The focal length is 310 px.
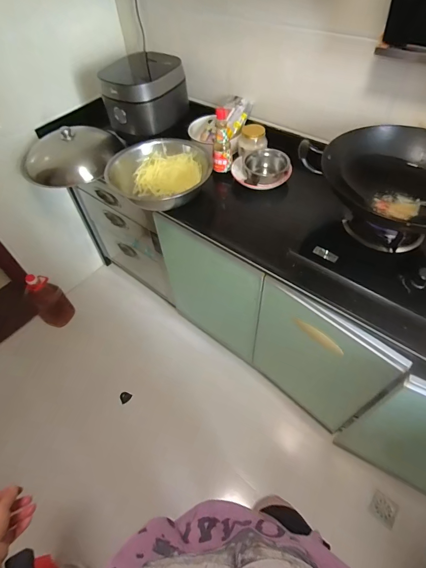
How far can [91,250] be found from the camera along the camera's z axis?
2079 mm

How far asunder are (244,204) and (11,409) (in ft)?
4.76

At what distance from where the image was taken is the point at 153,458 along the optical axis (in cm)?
124.1

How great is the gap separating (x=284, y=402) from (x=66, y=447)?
89.8 cm

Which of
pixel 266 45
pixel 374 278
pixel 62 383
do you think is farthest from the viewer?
pixel 62 383

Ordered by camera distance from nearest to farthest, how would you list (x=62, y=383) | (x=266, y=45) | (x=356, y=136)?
(x=356, y=136) < (x=266, y=45) < (x=62, y=383)

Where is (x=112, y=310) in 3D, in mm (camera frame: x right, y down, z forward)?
(-567, 148, 1773)

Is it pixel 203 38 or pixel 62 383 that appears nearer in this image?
pixel 203 38

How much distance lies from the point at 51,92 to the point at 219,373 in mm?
1545

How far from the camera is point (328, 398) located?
1.27m

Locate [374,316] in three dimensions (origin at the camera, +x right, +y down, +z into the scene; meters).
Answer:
(0.404, 0.082, 0.787)

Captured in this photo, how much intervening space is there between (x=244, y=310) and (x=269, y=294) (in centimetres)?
12.4

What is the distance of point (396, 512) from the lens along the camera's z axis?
117.2cm

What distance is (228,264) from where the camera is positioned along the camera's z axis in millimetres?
1209

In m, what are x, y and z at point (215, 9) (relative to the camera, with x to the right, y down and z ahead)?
(0.010, -1.002, 1.149)

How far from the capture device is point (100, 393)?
60.00 inches

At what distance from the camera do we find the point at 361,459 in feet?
4.19

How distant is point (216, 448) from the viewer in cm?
127.0

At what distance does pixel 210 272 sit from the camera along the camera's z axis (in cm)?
124.5

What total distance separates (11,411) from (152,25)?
1819mm

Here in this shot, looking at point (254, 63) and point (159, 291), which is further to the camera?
point (159, 291)

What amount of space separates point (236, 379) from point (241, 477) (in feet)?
1.22

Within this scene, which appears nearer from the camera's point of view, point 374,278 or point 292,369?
point 374,278
